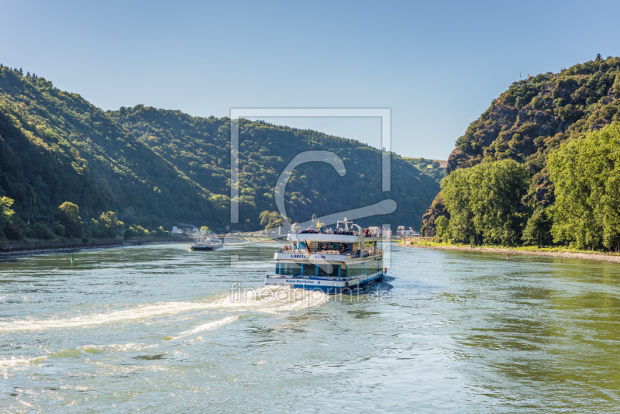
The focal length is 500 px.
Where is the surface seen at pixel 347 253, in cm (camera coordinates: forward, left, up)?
(5031, -376, -469)

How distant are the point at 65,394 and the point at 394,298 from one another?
3525 centimetres

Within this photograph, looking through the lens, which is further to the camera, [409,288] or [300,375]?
[409,288]

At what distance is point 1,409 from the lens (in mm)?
18953

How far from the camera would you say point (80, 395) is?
819 inches

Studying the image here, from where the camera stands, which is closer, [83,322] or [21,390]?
[21,390]

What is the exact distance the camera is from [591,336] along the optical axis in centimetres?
3253

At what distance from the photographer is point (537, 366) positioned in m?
25.9

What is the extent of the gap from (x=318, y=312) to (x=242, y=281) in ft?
75.2

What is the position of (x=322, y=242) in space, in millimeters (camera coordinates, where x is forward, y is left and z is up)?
(52625, -1338, -3689)

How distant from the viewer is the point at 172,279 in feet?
209

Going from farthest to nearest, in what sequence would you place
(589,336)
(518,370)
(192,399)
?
(589,336), (518,370), (192,399)

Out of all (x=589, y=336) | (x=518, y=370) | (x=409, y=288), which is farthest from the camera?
(x=409, y=288)

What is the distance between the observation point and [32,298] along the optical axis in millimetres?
44125

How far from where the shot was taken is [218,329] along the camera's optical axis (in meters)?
33.0

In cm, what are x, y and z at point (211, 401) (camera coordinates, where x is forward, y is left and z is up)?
(2048, 402, -794)

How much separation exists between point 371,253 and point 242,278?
16765mm

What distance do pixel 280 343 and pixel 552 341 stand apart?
17.0m

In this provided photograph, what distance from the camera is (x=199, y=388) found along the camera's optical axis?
2208cm

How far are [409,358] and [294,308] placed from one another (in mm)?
15212

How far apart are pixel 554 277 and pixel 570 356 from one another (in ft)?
150

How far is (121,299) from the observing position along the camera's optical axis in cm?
4509

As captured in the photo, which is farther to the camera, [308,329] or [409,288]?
[409,288]
